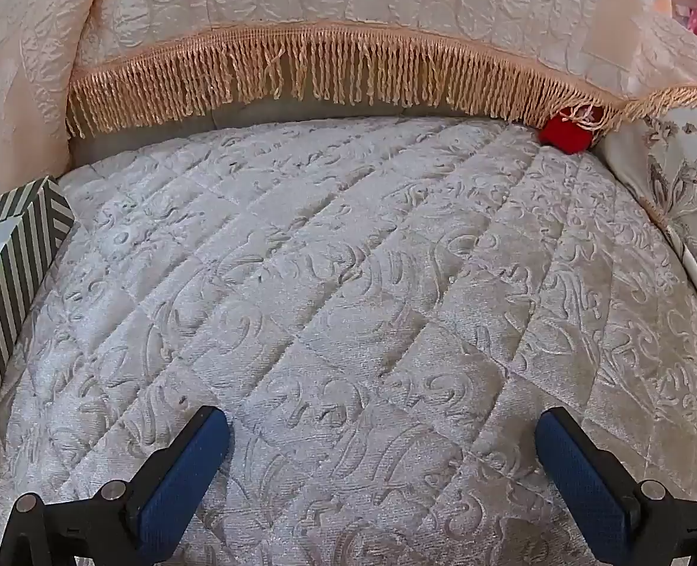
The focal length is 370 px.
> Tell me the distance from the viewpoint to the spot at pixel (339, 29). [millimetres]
Depth: 177mm.
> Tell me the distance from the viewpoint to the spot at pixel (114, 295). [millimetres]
Depth: 143mm.
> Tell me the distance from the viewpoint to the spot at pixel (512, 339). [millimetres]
Depth: 123mm.
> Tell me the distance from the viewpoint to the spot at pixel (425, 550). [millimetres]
Depth: 82mm.
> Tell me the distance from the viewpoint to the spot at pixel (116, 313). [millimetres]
Depth: 137mm.
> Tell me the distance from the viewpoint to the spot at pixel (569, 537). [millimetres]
Depth: 78mm.
